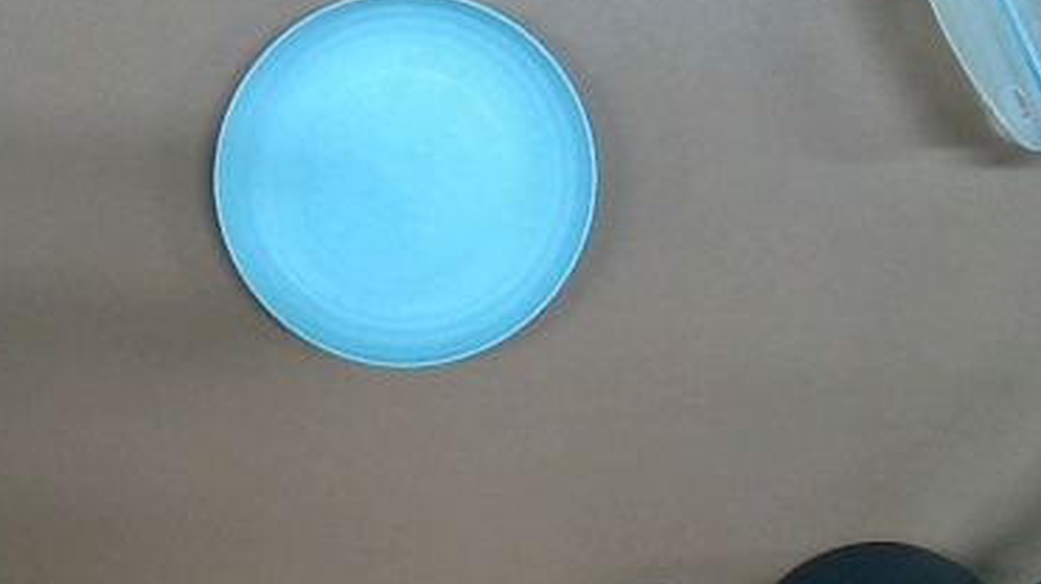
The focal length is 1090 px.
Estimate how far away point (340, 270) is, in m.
0.59
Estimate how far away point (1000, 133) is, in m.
0.58
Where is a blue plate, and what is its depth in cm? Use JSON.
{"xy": [408, 169], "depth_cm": 58.4}
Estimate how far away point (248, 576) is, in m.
0.63
